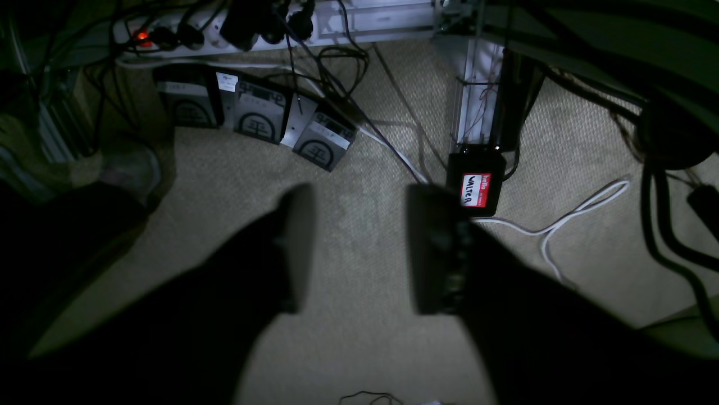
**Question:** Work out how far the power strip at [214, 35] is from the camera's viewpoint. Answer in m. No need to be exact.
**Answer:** 0.43 meters.

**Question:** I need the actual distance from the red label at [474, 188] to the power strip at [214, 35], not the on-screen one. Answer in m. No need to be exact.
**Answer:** 0.49 meters.

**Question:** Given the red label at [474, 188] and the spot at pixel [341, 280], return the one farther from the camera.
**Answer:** The spot at pixel [341, 280].

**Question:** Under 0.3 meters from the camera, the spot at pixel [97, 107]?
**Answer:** No.

